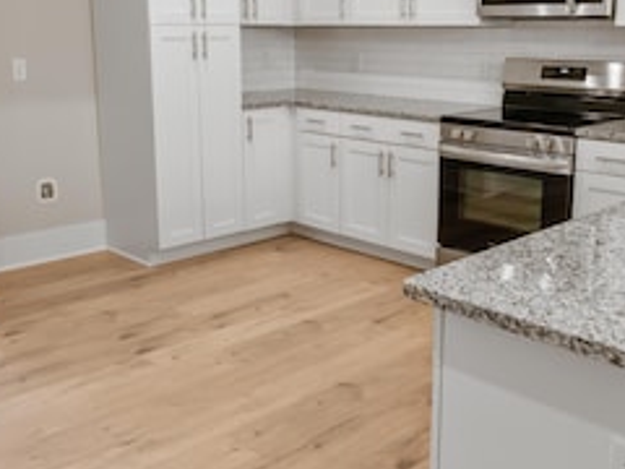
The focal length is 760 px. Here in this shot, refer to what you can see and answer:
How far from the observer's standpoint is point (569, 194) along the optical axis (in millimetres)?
3341

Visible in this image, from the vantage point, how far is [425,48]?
14.9 feet

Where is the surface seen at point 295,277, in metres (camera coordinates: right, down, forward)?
(-0.09, 0.21, 4.14)

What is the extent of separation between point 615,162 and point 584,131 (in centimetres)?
19

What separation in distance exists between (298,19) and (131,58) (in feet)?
3.91

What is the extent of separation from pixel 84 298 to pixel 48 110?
121 centimetres

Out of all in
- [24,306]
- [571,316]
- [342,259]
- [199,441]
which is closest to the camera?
[571,316]

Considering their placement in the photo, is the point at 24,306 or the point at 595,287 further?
the point at 24,306

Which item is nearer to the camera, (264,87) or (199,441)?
(199,441)

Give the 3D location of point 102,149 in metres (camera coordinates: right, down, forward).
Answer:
(-1.26, -0.53, 4.60)

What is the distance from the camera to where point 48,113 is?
4375 mm

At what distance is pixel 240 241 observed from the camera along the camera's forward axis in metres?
4.70

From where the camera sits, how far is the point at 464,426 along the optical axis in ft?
4.55

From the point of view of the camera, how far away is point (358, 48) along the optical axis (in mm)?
4901

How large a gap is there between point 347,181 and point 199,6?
1.30 m

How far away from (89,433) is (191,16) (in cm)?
235

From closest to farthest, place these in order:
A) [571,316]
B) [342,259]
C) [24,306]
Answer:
[571,316]
[24,306]
[342,259]

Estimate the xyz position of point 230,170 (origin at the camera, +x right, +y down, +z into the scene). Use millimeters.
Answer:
(-476, -390, 4446)

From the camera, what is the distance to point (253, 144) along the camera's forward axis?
14.8ft

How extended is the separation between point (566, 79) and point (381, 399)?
2.00 m

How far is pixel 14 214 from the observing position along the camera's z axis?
435 centimetres

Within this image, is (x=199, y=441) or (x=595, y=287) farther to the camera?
(x=199, y=441)

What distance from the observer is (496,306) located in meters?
1.20
